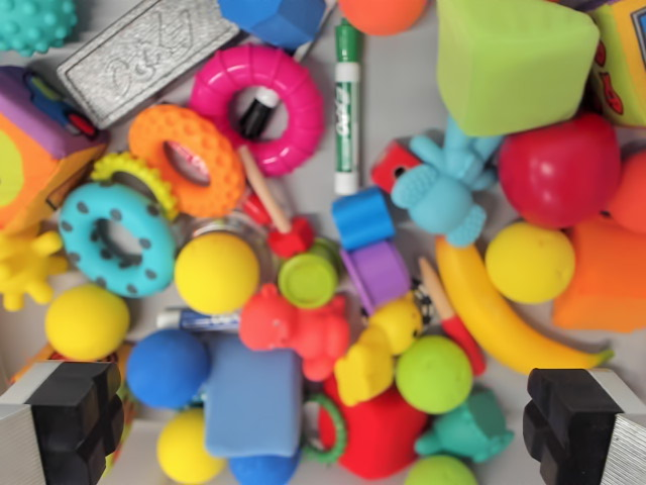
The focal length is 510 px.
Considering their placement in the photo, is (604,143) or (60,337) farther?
(60,337)

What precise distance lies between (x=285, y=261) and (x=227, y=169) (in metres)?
0.090

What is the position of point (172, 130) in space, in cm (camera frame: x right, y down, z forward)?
(-10.5, -7.5, 34.1)

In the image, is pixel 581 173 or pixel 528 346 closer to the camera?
pixel 581 173

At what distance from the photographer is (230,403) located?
1.349ft

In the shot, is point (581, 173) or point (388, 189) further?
point (388, 189)

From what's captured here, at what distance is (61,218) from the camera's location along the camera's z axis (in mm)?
384

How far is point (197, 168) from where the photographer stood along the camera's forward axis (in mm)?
397

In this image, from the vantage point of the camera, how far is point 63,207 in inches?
15.04

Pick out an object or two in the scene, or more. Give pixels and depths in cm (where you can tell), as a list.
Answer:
- teal dotted ring (86, 243)
- banana (495, 318): 39.8 cm
- red block (382, 437): 41.8 cm
- pink ring (217, 86)
- yellow duck (375, 349): 38.6 cm
- green cube (515, 61): 28.9 cm

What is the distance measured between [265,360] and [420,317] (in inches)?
5.21

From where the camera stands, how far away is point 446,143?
367 millimetres

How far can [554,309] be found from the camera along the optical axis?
1.396ft

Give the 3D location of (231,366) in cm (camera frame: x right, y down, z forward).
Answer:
(-8.2, 10.1, 42.5)

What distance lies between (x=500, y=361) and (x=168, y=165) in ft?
1.008

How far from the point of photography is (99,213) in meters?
0.370

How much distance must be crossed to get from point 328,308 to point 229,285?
8.7 cm

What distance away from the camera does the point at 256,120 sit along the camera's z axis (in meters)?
0.373
